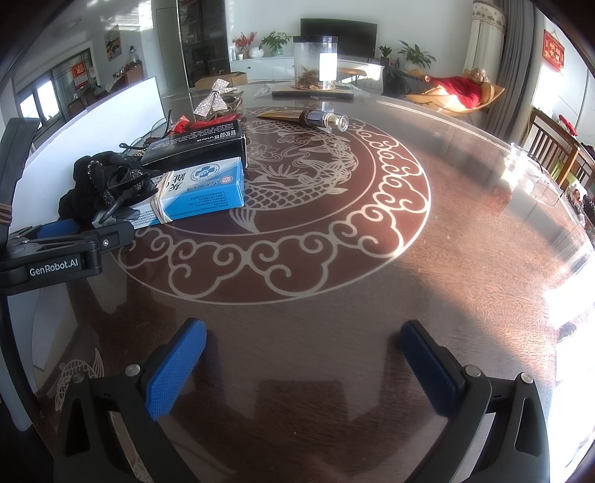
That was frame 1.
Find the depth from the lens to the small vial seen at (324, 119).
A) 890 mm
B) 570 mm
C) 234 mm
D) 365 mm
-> C
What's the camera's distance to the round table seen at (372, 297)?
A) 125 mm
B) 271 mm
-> A
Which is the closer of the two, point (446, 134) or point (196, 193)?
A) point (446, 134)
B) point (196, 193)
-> B
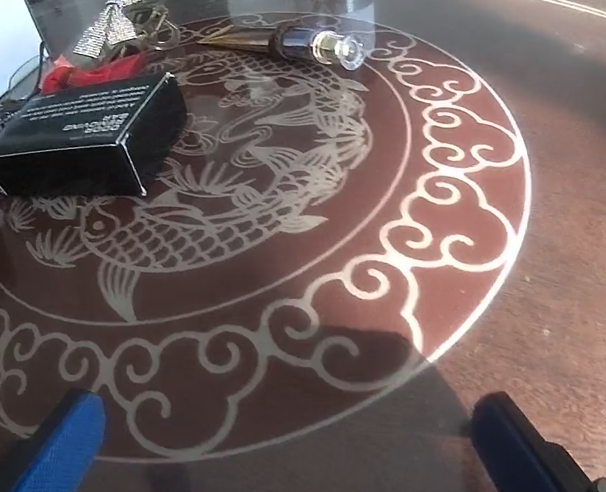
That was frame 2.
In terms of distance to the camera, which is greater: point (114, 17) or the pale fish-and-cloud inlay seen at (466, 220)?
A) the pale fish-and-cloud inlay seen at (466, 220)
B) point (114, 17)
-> B
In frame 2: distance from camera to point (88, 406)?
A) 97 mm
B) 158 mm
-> A
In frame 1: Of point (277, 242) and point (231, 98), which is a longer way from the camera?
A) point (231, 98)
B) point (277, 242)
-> A
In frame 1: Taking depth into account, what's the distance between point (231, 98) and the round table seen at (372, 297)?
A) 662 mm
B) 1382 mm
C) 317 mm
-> C
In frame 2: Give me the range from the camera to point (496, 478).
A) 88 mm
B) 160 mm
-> A
